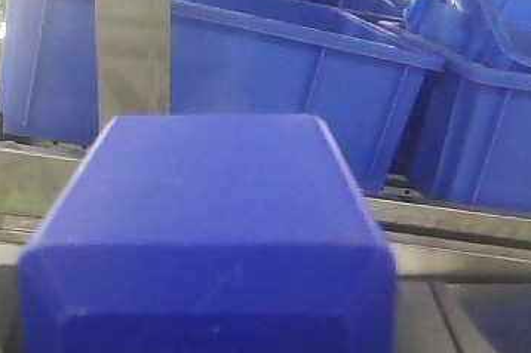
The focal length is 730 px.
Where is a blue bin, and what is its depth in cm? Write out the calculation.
Location: (209, 272)
Opposite edges: (24, 335), (392, 335)
Size in the image = 392 - 24 = 368 px
Actual size ~ 4.1 cm
Distance from the camera = focal length * actual size / size in the image = 730 * 4.1 / 368 = 8.1 cm
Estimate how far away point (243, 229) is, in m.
0.083
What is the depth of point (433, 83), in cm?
82.6
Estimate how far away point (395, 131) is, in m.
0.810
